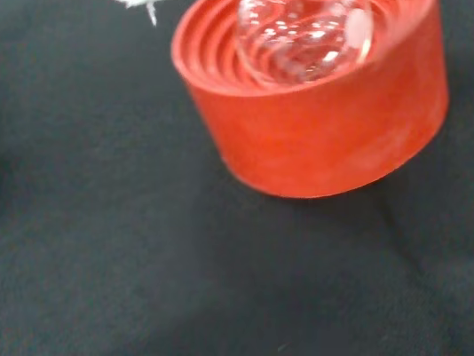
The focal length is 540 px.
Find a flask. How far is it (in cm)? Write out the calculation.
Pixel: (305, 25)
Edge pixels: (239, 7), (369, 7)
Size in pixels = 369 - 239 = 130 px
Physical size ≈ 4.5 cm
Depth = focal length * physical size / size in pixels = 540 * 4.5 / 130 = 18.7 cm
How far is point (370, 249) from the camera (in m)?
0.176
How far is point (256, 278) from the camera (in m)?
0.181
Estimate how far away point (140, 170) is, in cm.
23.4
